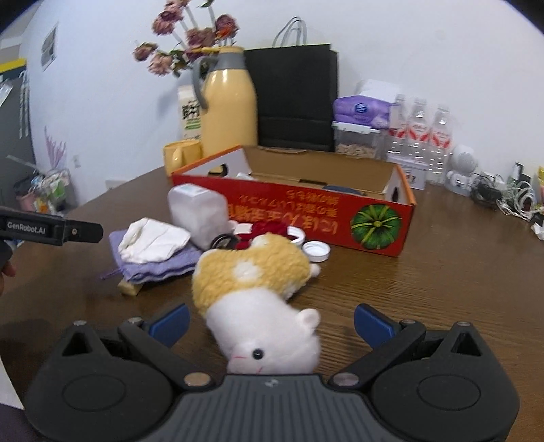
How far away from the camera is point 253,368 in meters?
0.130

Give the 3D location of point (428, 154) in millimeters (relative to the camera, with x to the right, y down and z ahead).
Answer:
(402, -236, 535)

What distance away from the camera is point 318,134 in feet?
1.884

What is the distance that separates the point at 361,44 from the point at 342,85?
14.1 centimetres

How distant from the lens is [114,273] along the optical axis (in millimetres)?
255

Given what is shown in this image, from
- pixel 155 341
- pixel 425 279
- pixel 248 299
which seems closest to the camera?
pixel 155 341

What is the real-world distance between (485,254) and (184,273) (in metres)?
0.422

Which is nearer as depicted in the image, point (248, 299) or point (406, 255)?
point (248, 299)

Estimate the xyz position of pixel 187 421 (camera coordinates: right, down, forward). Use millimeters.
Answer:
(-17, 36, 41)

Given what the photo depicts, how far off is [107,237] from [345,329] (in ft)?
1.156

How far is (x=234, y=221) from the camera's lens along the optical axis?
336 millimetres

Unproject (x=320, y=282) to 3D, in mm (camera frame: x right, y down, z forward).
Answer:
(48, 37, 251)

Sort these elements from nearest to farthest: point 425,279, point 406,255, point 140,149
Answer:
point 425,279 < point 406,255 < point 140,149

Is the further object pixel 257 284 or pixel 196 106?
pixel 196 106

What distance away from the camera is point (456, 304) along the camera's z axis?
21.1cm

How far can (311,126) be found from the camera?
0.570 meters

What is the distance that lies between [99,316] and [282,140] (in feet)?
1.902

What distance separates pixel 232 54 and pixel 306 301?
0.541 metres

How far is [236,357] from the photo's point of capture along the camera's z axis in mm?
136

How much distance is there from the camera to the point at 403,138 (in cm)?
54.5

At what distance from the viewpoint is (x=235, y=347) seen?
0.141m

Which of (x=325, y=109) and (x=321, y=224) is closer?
(x=321, y=224)

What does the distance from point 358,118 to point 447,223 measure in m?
0.298
